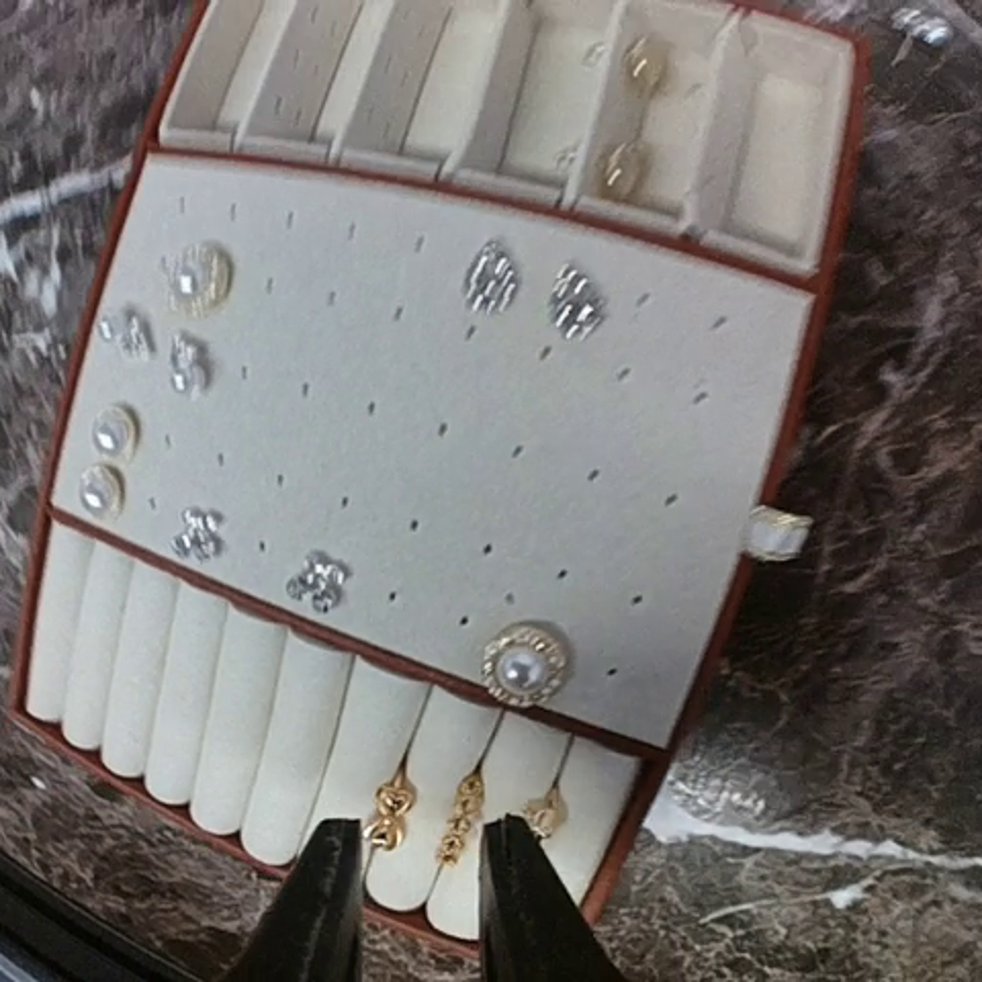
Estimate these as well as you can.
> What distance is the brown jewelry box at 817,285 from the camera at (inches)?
4.3in
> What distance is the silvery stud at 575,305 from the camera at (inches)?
4.8in
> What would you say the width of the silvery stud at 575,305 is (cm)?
1.1cm
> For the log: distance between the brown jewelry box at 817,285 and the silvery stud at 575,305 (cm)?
4.6cm
